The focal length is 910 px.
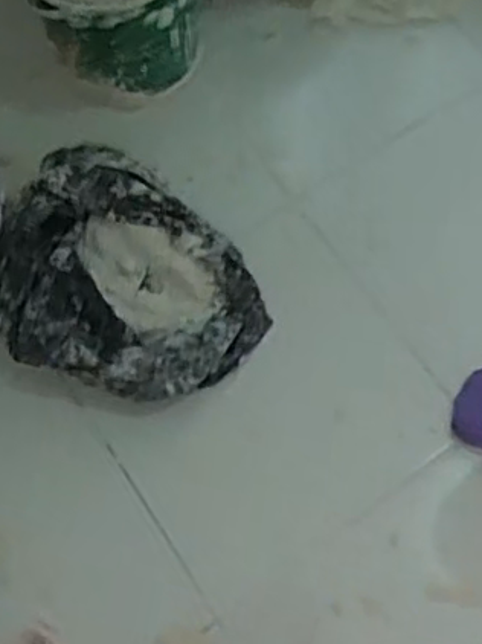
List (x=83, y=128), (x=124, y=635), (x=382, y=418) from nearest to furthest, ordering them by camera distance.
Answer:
(x=124, y=635), (x=382, y=418), (x=83, y=128)

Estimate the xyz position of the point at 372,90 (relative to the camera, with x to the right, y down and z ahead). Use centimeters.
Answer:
(15.5, -27.0, 104.3)

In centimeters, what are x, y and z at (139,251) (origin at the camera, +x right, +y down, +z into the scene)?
(-10.6, -7.4, 93.9)

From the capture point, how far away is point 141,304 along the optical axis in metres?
0.944

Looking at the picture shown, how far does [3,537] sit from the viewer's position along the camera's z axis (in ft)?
2.736

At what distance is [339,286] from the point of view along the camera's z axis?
0.971 meters

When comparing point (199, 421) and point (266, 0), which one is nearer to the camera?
point (199, 421)

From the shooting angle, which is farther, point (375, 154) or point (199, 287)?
point (375, 154)

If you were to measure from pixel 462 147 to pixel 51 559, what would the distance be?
63.3 centimetres

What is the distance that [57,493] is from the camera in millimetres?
853

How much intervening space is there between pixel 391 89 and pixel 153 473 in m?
0.517

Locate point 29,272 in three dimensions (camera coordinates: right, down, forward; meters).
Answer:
(-0.202, -0.048, 0.862)

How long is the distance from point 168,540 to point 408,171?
49.5 centimetres

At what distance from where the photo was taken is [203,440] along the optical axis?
0.876m

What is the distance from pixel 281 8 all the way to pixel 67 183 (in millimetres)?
344

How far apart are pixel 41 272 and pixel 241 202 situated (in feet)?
0.810

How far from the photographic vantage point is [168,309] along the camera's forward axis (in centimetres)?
93.9

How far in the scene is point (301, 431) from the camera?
0.885 m

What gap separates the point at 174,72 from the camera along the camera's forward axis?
99.2 centimetres

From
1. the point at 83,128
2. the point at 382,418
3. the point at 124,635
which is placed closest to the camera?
the point at 124,635

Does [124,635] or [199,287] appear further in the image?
[199,287]

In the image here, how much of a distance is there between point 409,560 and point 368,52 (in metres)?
0.566

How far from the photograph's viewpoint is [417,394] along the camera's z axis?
0.911 meters
